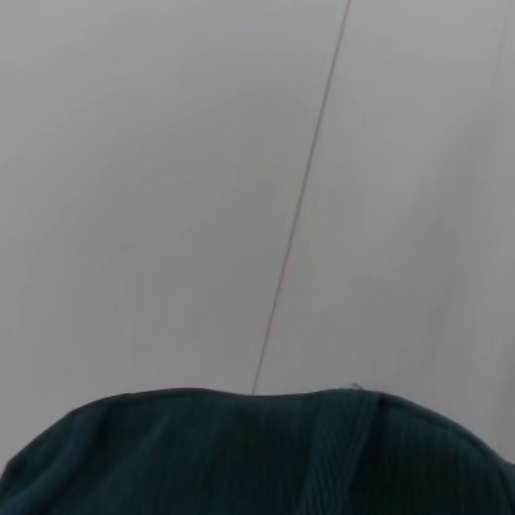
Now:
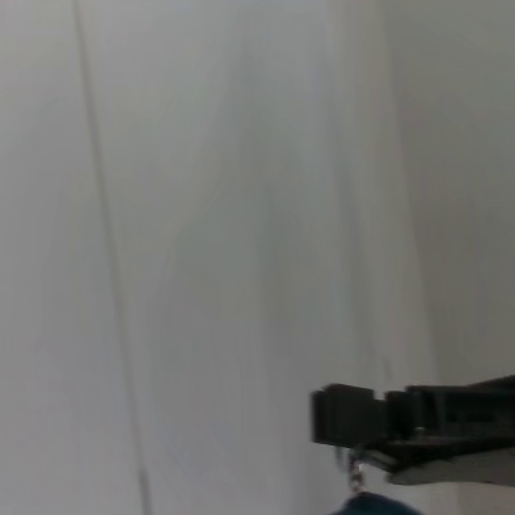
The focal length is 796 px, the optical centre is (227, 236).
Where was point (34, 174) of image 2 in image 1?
[249, 145]
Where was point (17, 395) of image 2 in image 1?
[167, 316]
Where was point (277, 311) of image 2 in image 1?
[420, 377]
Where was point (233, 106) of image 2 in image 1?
[446, 172]
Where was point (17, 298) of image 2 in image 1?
[197, 237]
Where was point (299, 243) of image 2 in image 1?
[465, 326]
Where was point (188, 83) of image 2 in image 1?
[410, 131]
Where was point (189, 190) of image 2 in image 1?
[376, 224]
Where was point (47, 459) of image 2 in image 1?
[170, 383]
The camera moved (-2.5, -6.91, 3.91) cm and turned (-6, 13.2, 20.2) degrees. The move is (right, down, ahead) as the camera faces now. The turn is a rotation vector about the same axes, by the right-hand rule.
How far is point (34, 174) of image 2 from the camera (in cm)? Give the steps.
Same point in image 1: (249, 145)
Lens distortion: small
With the camera's turn undone = (249, 145) rotated by (6, -13.2, -20.2) degrees = (16, 88)
Shift in y = 88 - 174 = -86 px
Pixels from centre = 88 - 236 = -148 px
Depth = (focal length * move down - pixels from centre * move ahead) / shift = (796 * (-6.91) - (-148) * 3.91) / (-86) = (-5500.36 - (-578.68)) / (-86) = -4921.68 / (-86) = 57.2 cm
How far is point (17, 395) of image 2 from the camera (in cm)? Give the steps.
Same point in image 1: (167, 316)
Lens distortion: small
With the camera's turn undone = (167, 316) rotated by (6, -13.2, -20.2) degrees = (-1, 285)
Shift in y = 285 - 395 = -110 px
Pixels from centre = 285 - 236 = 49 px
Depth = (focal length * move down - pixels from centre * move ahead) / shift = (796 * (-6.91) - 49 * 3.91) / (-110) = (-5500.36 - 191.59) / (-110) = -5691.95 / (-110) = 51.7 cm
